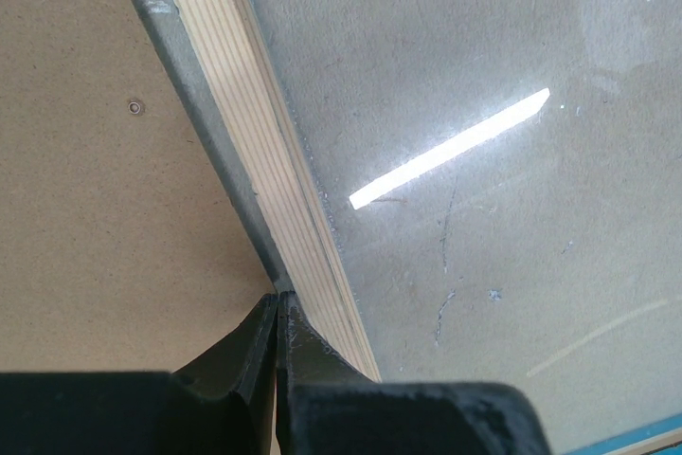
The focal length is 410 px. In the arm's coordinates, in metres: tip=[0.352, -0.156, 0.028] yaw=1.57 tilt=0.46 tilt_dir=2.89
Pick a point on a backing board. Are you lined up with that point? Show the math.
Backing board: pixel (36, 190)
Spot straight below the gripper: (277, 282)
Offset right in the picture ≈ -0.079 m
Offset up in the picture ≈ 0.041 m
Picture right, in the arm's axes = (cos(yaw), sin(yaw)) = (cos(1.57), sin(1.57)) = (0.001, 1.000)
Picture up, in the arm's axes = (-sin(yaw), cos(yaw)) = (-1.000, 0.001)
Move = offset right × picture right + offset up × picture up = -0.079 × (0.001, 1.000) + 0.041 × (-1.000, 0.001) = (-0.041, -0.079) m
Target = tip + move = (0.352, -0.156) + (-0.041, -0.079) = (0.311, -0.235) m
Distance to move = √((-0.041)² + (-0.079)²) = 0.089 m
Lined up (within 0.02 m)? 0.089 ≥ 0.02, so no
